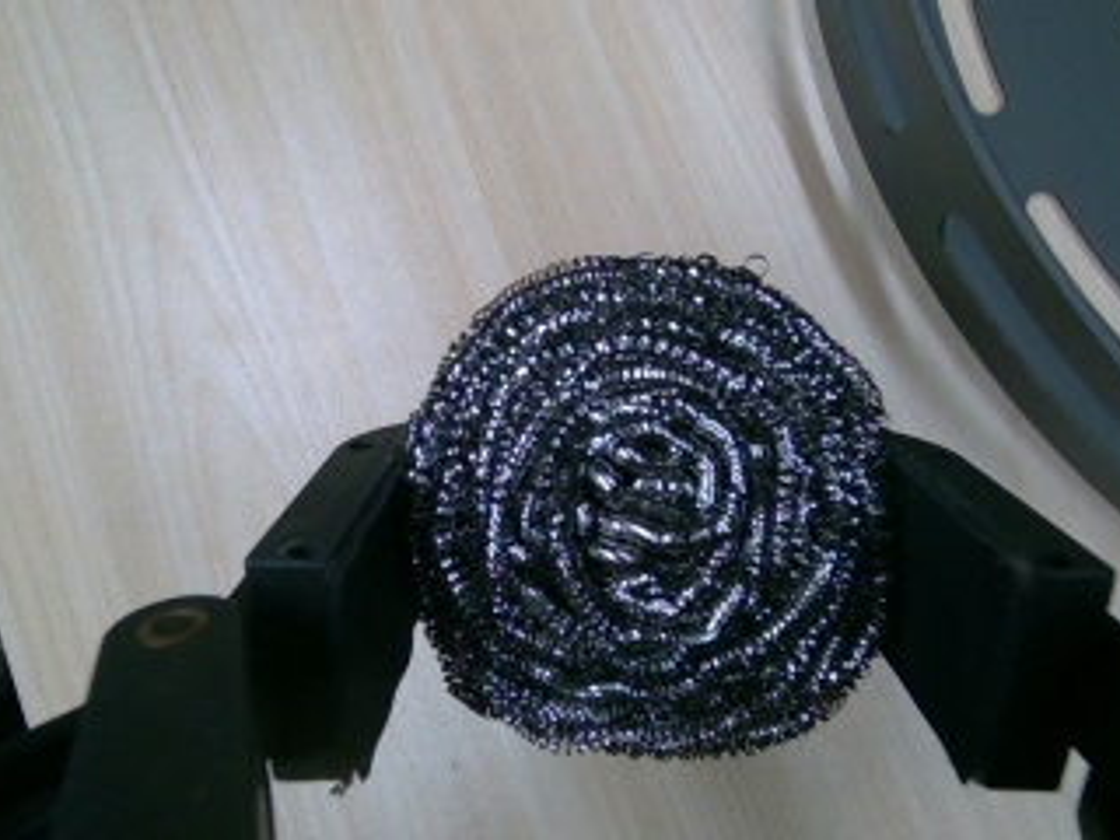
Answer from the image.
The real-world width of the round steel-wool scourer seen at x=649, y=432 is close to 5 cm.
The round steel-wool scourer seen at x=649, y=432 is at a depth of 8 cm.
